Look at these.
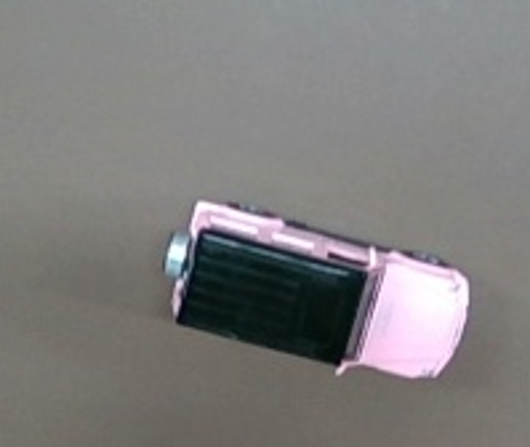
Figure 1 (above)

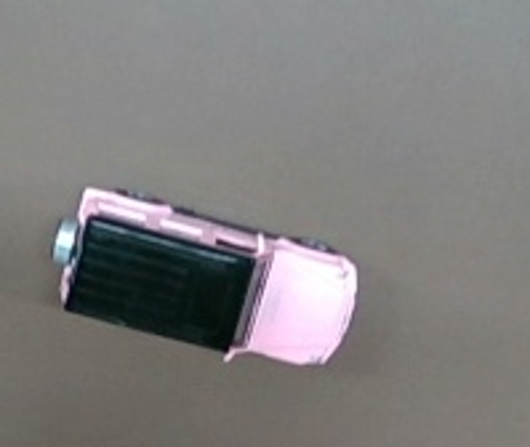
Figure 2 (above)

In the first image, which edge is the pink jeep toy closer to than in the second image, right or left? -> right
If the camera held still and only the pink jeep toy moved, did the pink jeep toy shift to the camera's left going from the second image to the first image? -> no
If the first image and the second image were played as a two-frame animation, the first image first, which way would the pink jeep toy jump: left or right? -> left
